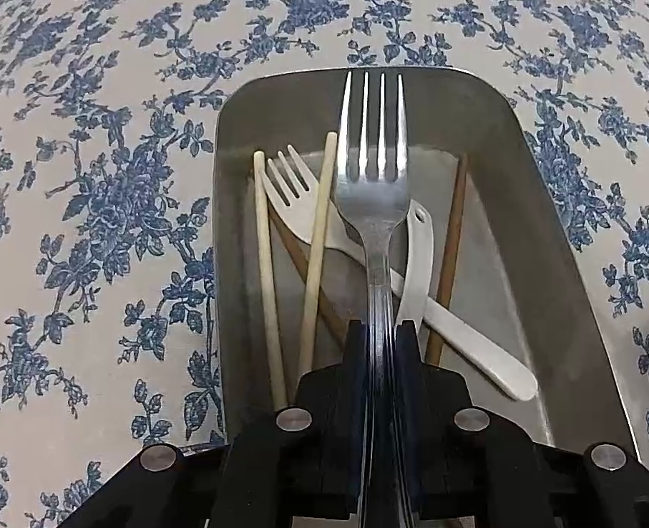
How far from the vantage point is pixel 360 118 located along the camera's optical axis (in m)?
0.15

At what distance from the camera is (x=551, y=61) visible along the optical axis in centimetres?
26.1

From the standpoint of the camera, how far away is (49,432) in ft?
0.52

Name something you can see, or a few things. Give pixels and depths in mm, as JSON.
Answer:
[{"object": "metal tray", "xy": [554, 281], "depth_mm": 154}, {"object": "steel fork", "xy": [373, 198], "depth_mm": 143}, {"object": "floral-clothed desk", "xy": [24, 166], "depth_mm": 217}]

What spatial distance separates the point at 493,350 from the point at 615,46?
11.82 inches

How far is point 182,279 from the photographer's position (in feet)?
0.62

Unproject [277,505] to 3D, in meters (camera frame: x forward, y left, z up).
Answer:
(0.064, 0.009, -0.040)

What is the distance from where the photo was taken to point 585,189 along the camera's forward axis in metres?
0.21

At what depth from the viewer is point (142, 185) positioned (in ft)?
0.69

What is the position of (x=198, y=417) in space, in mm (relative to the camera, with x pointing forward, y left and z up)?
(165, 52, -62)

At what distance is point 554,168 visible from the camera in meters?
0.22

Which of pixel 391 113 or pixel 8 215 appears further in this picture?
pixel 8 215

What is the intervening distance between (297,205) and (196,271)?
2.13 inches

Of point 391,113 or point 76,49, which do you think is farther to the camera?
point 76,49

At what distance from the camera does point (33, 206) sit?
0.672 ft

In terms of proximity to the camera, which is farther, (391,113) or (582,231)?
(582,231)

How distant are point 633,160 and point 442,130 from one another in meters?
0.14

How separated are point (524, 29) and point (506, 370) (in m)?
0.26
